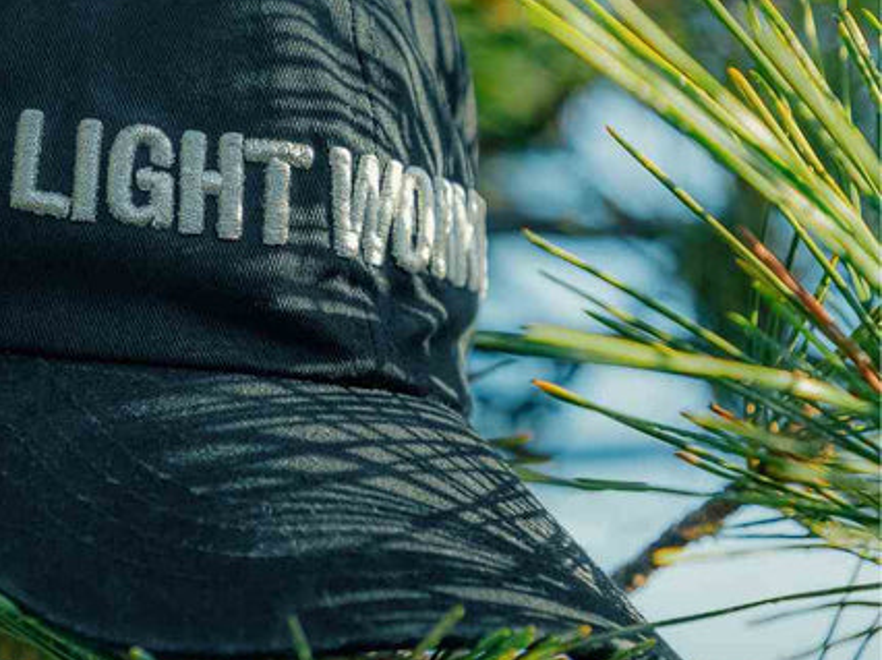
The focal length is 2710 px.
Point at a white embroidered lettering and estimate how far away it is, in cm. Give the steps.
Position in the image: (195, 181)
Edge pixels: (13, 156), (485, 226)
Size in pixels = √((485 - 13)² + (226 - 156)²) = 477 px
Physical size ≈ 9.7 cm
Distance from the camera = focal length × physical size / size in pixels = 2710 × 9.7 / 477 = 55.1 cm
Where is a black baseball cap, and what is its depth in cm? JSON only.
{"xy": [145, 243], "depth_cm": 54.5}
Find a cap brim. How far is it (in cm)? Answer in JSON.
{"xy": [230, 505], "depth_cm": 51.0}
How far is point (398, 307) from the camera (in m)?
0.569
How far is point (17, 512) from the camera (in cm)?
51.4
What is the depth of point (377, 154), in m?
0.569
